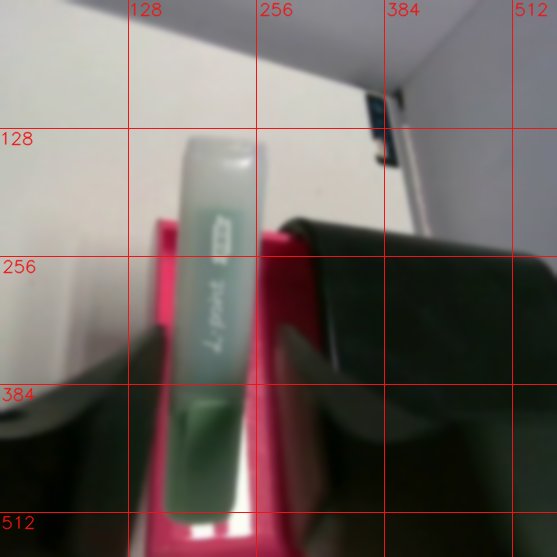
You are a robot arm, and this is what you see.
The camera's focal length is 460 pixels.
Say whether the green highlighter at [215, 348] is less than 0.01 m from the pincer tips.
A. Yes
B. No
B
